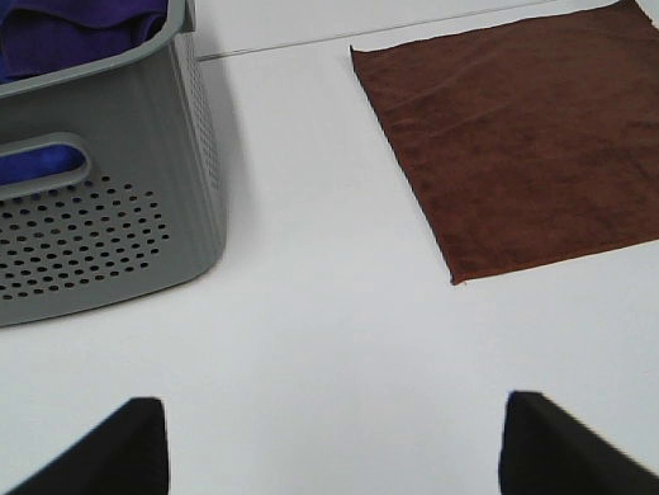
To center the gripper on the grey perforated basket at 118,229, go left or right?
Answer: Left.
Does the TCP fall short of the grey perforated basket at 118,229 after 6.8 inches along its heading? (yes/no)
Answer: Yes.
